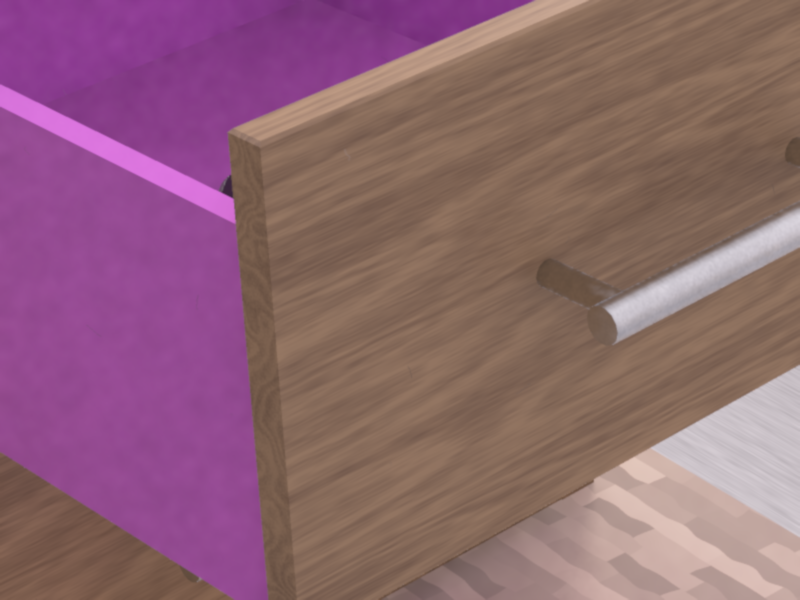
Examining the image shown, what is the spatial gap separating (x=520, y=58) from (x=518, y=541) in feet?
1.338

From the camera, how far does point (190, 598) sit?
3.350ft

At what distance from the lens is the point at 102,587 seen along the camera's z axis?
99.1 centimetres

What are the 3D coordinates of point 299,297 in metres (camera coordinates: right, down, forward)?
(-0.024, -0.001, 0.732)

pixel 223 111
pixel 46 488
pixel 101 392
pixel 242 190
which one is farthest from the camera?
pixel 223 111

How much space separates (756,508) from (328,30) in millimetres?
1231

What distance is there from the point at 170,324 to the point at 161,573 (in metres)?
0.253

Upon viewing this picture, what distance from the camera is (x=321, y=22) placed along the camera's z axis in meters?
1.111

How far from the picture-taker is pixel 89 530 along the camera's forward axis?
0.978m

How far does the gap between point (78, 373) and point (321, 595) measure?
96 mm

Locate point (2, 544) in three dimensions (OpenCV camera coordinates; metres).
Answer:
(-0.125, 0.077, 0.955)

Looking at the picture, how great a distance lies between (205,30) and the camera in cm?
110.1

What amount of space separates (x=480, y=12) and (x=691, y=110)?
10.19 inches

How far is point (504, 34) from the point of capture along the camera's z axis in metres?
0.753

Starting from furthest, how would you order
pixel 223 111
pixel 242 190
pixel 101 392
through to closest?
pixel 223 111
pixel 101 392
pixel 242 190

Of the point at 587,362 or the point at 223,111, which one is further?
the point at 223,111

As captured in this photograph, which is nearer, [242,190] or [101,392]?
[242,190]

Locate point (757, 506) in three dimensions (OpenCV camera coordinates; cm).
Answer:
(26.7, 15.4, 227.5)

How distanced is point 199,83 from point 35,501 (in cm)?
18.4

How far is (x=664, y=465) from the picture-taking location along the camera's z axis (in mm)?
1176

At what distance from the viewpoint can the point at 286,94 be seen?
105.8 cm

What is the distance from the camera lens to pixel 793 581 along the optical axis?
1.104 m

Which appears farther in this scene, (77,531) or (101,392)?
(77,531)
